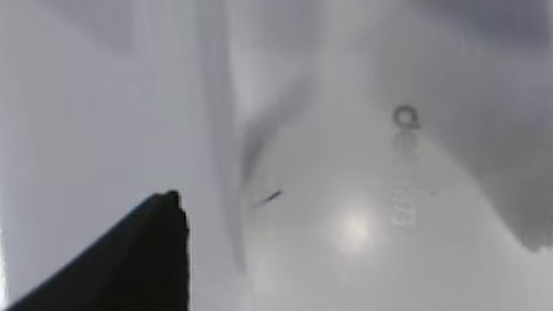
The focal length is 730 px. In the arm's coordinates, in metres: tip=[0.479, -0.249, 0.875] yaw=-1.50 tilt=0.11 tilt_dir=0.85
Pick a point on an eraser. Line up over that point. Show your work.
Eraser: pixel (406, 82)
Where the gripper would land: (378, 183)
Error right in the image ~ 0.005 m
Error up in the image ~ 0.020 m
Image right, in the arm's axes = (cos(yaw), sin(yaw)) = (cos(-1.50), sin(-1.50)) = (0.071, -0.997)
Image up, in the arm's axes = (-sin(yaw), cos(yaw)) = (0.997, 0.071)
Move = error right * image right + error up * image up = 0.005 * (0.071, -0.997) + 0.020 * (0.997, 0.071) = (0.020, -0.004) m
New position = tip + move = (0.479, -0.249) + (0.020, -0.004) = (0.499, -0.253) m
Length of the move = sqrt(0.020**2 + (-0.004)**2) = 0.02040 m
Already lined up (within 0.02 m)? 0.02040 >= 0.02, so no
